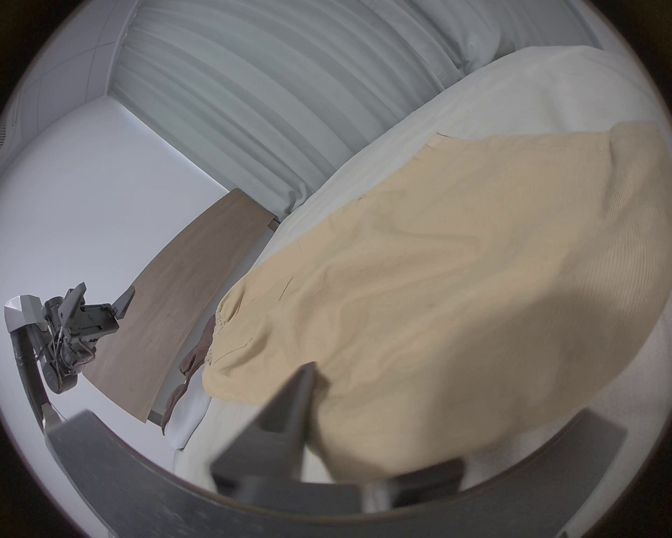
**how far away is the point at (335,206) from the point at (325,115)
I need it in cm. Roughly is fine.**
Looks like 81 centimetres.

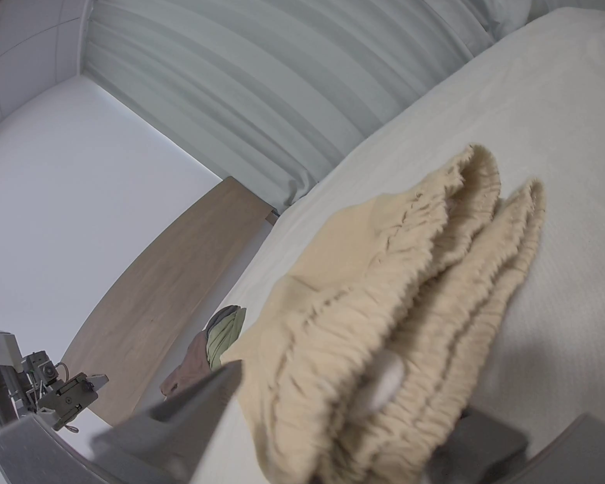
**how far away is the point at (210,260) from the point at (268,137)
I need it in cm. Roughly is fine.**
Looks like 76 centimetres.

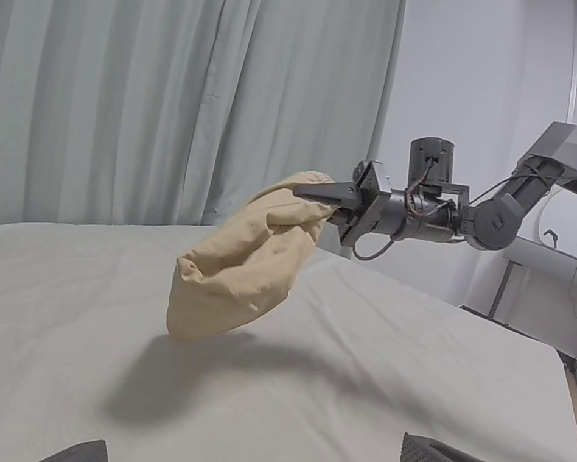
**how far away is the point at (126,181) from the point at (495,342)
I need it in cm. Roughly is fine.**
Looks like 136 centimetres.

